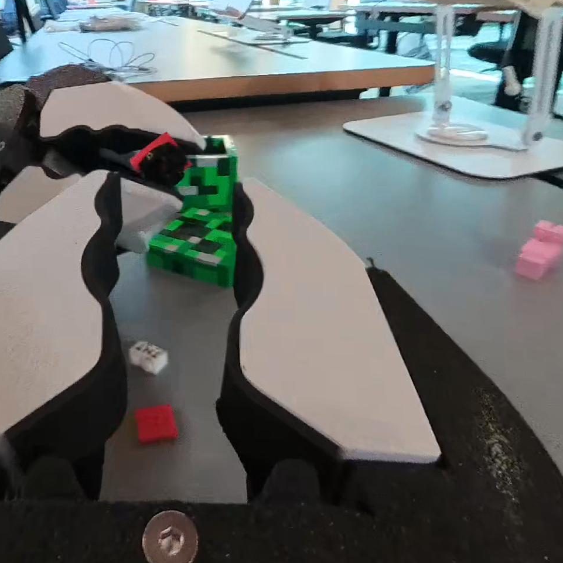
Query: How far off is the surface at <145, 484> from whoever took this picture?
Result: Looks like 18.5 cm.
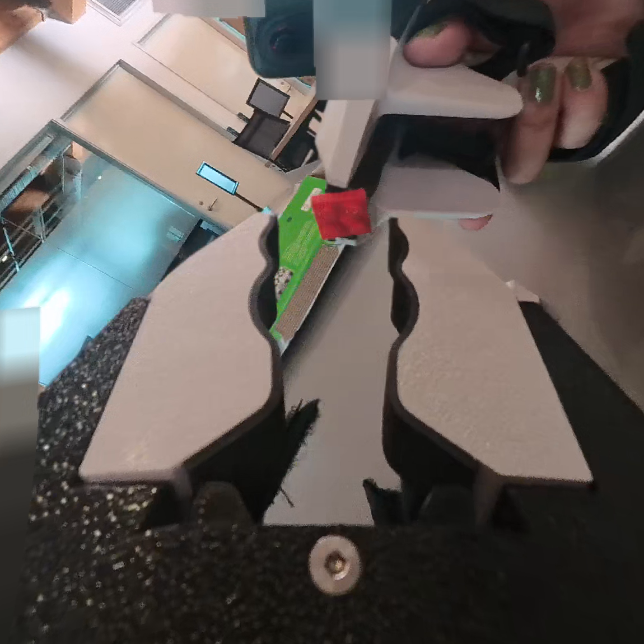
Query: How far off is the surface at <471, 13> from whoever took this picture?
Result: Looks like 13.3 cm.
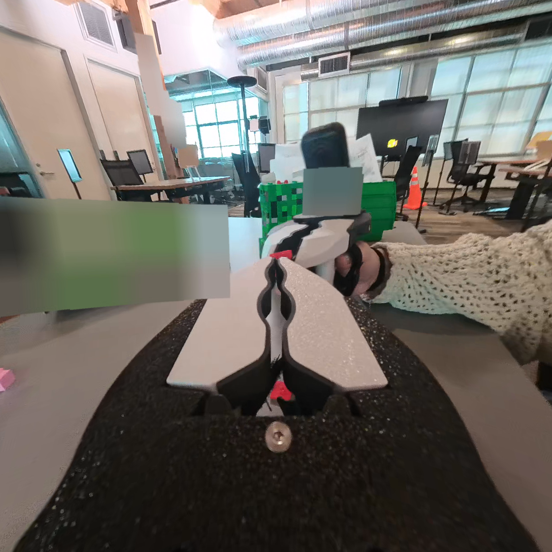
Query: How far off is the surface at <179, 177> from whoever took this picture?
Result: Looks like 350.0 cm.
